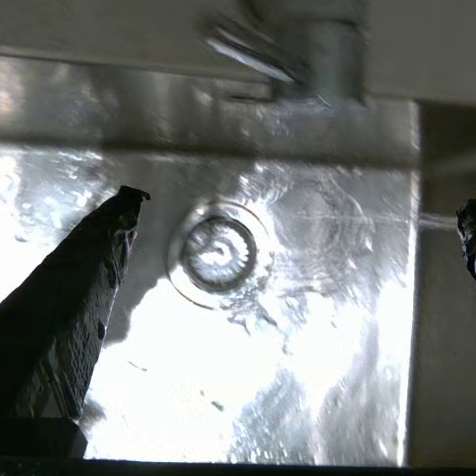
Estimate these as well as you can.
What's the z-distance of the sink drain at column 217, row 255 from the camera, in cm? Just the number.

46.8

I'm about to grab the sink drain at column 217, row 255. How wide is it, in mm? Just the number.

111

